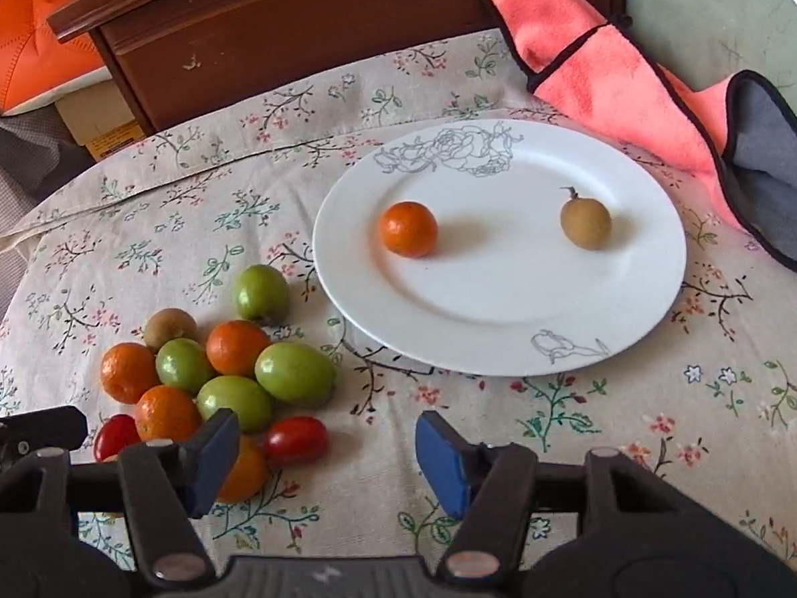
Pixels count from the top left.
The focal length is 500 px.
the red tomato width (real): 0.8 inches
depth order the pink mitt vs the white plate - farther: the pink mitt
